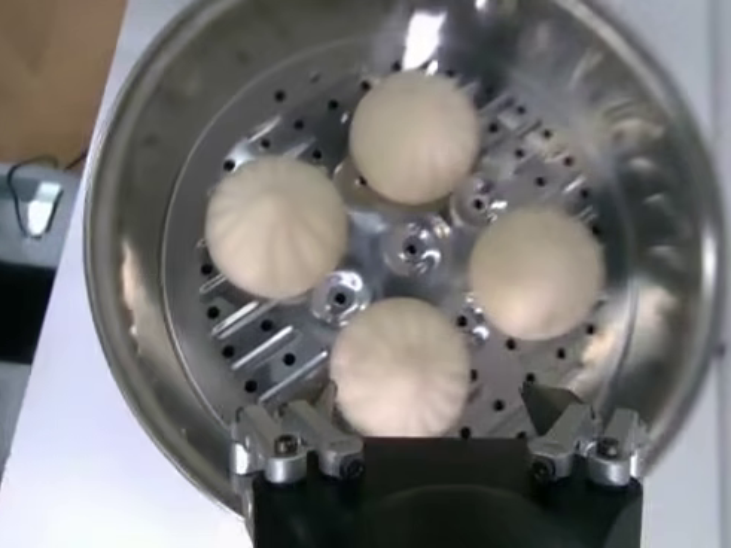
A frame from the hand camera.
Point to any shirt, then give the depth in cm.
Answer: I don't see the shirt anywhere in the frame.
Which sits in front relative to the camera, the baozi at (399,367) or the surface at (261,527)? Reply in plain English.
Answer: Of the baozi at (399,367) and the surface at (261,527), the one in front from the camera's view is the surface at (261,527).
